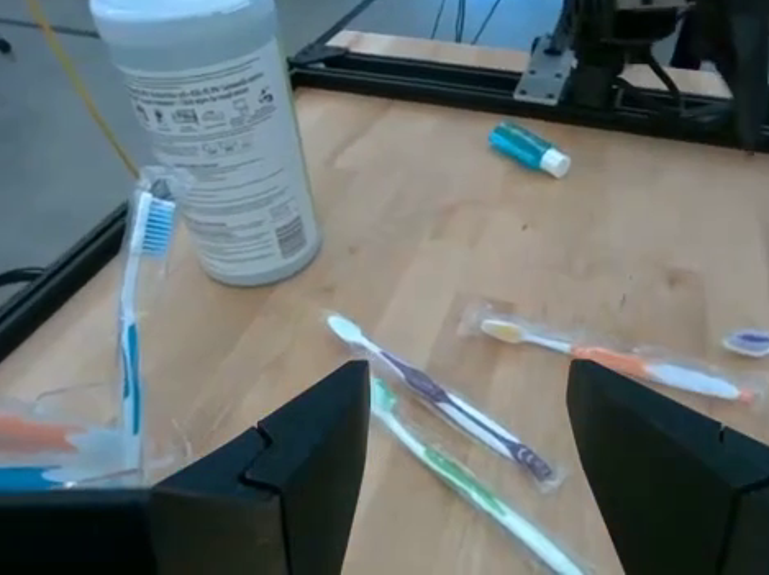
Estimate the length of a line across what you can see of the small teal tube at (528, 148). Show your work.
Physical size ≈ 8.8 cm
Opposite edges: (493, 129), (566, 170)
Apparent size = √((566 − 493)² + (170 − 129)²) = 84 px
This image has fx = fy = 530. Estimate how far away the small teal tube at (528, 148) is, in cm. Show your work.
Depth = focal length × physical size ÷ apparent size = 530 × 8.8 ÷ 84 = 55.5 cm
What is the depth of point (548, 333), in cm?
38.9
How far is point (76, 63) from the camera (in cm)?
275.3
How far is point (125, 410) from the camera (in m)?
0.269
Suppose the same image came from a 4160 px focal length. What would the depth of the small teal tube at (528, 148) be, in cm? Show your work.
Depth = focal length × physical size ÷ apparent size = 4160 × 8.8 ÷ 84 = 435.8 cm
